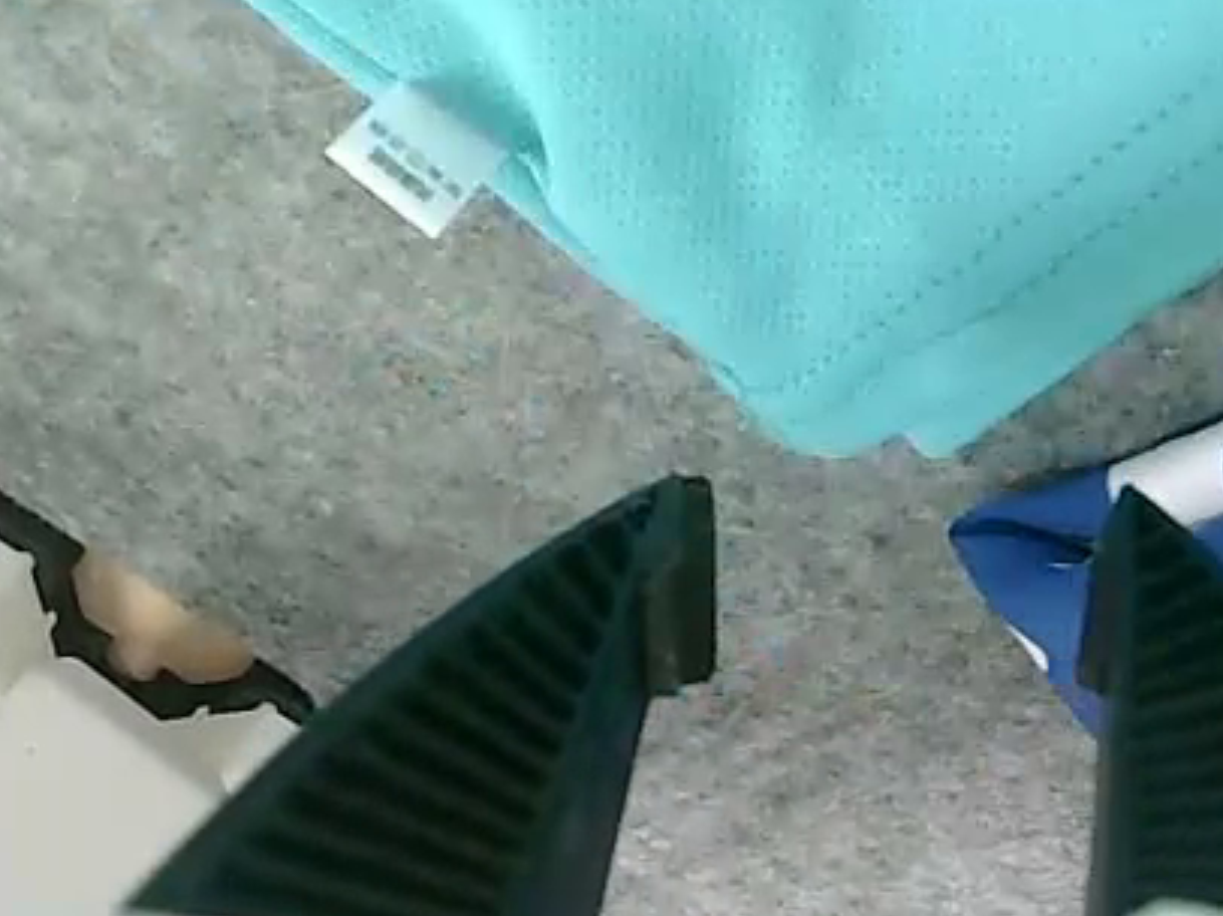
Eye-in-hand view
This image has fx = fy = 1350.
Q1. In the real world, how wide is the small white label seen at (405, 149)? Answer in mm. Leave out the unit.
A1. 15

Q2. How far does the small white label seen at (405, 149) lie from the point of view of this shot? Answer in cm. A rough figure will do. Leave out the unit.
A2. 16

